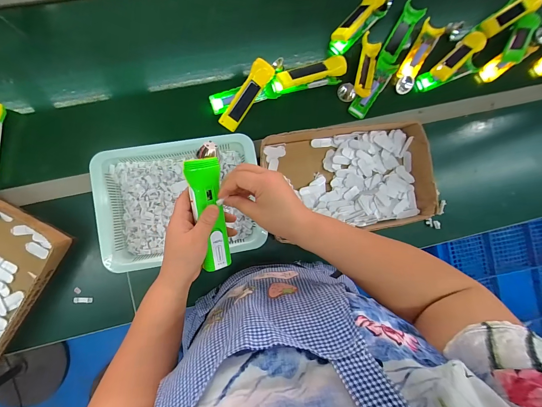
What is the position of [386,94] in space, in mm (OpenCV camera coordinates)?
(305, -291, 717)

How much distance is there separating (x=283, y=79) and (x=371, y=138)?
0.257 metres

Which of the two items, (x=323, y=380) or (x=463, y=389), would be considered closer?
(x=463, y=389)

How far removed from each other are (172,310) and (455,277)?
14.36 inches

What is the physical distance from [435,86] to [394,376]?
752 mm

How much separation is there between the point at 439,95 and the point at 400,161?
0.228 meters

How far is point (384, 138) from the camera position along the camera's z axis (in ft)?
2.198

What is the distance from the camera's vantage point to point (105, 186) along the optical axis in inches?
20.19

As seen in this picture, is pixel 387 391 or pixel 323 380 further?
pixel 323 380

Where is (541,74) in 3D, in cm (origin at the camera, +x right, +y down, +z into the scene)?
(81.6, -39.3, 83.4)

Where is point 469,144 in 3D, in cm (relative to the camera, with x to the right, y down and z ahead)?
(61.0, -18.5, 85.2)

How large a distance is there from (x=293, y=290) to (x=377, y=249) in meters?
0.122

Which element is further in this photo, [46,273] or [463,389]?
[46,273]

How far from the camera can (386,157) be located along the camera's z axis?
2.214ft

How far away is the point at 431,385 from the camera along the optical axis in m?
0.205

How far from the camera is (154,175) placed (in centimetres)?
56.8

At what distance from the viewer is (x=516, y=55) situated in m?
0.758

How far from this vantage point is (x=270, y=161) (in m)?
0.632

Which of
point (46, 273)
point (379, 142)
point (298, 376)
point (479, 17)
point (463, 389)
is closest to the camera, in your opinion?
point (463, 389)

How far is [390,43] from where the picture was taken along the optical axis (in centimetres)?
71.3

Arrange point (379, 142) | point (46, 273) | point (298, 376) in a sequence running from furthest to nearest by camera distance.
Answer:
point (379, 142)
point (46, 273)
point (298, 376)

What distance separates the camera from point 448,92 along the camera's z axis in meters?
0.743

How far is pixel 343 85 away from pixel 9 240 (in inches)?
33.15
